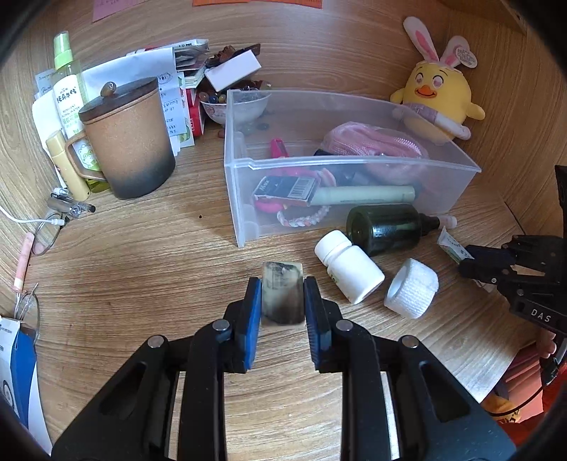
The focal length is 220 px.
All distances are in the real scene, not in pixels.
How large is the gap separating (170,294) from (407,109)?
1.193ft

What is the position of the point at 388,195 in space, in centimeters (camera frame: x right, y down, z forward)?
(8.7, -2.8, 16.4)

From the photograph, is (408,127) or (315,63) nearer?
(408,127)

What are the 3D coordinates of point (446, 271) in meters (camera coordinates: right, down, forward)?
(0.155, 0.040, 0.162)

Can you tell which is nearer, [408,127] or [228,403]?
[228,403]

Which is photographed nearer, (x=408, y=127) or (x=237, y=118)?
(x=237, y=118)

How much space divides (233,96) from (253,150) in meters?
0.073

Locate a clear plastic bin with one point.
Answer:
(245, 170)

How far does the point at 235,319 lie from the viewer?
83 mm

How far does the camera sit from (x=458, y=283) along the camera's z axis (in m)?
0.154

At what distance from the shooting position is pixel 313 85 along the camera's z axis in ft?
1.105

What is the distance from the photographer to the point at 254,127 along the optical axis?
247mm

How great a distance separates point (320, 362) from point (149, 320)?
0.124m

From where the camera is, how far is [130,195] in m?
0.189

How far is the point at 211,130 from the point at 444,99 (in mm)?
404

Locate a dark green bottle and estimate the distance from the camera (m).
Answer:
[385, 227], 0.144 m

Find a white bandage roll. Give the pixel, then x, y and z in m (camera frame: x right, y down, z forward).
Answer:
(411,293), at (0.080, 0.040, 0.115)

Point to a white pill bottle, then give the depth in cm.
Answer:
(349, 268), 13.9 cm

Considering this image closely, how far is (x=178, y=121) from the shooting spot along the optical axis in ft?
0.763

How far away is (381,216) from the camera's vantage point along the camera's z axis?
147 mm

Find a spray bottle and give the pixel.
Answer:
(69,85)

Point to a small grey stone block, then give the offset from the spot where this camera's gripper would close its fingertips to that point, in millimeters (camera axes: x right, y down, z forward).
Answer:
(282, 293), offset (0, 0, -16)

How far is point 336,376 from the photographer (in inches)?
4.35
